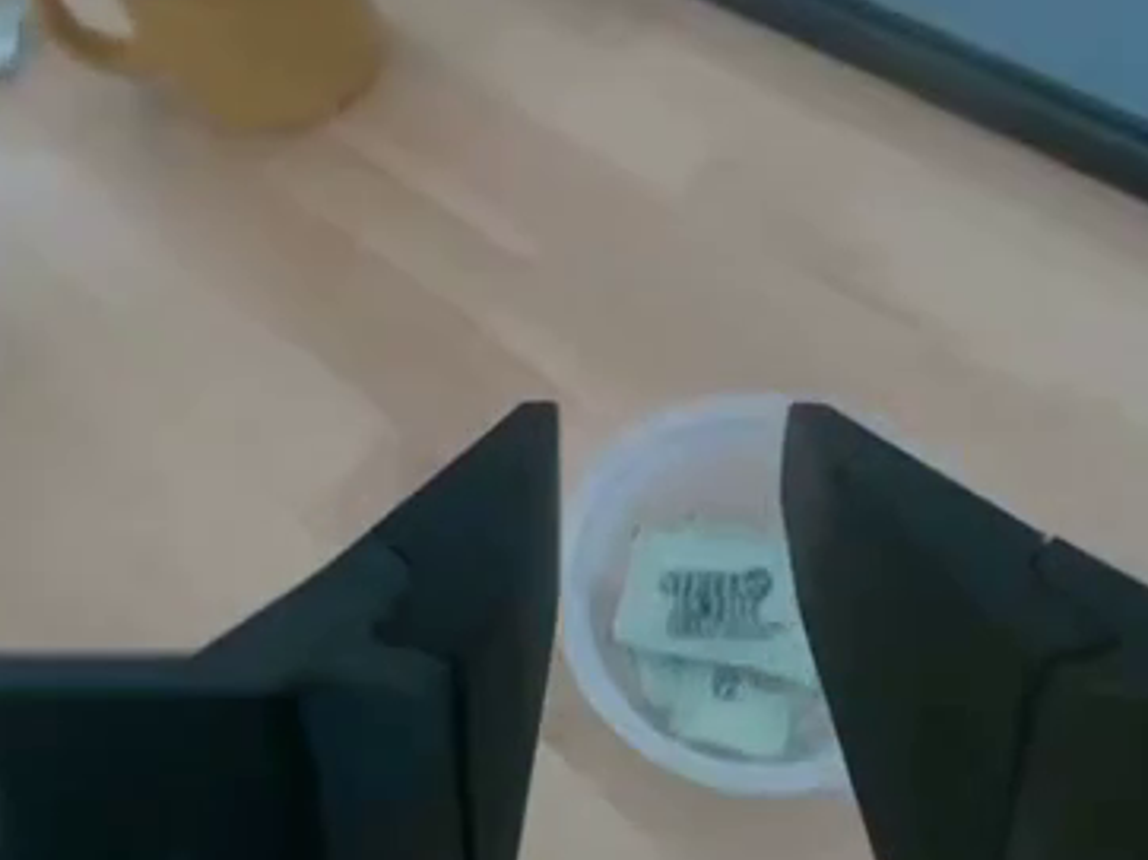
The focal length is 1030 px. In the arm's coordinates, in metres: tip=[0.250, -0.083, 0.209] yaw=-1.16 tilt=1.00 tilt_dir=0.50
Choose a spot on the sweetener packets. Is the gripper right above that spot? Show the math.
Sweetener packets: at (708, 617)
Spot straight below the gripper: (708, 834)
Offset right in the picture: about 0.005 m
Offset up in the picture: about 0.057 m
Picture right, in the arm's axes = (cos(yaw), sin(yaw)) = (cos(-1.16), sin(-1.16)) = (0.399, -0.917)
Picture up, in the arm's axes = (-sin(yaw), cos(yaw)) = (0.917, 0.399)
Move = offset right * picture right + offset up * picture up = 0.005 * (0.399, -0.917) + 0.057 * (0.917, 0.399) = (0.054, 0.018) m
Target = tip + move = (0.250, -0.083) + (0.054, 0.018) = (0.304, -0.065) m
Length of the move = sqrt(0.054^2 + 0.018^2) = 0.057 m
Lined up (within 0.02 m)? 0.057 >= 0.02, so no
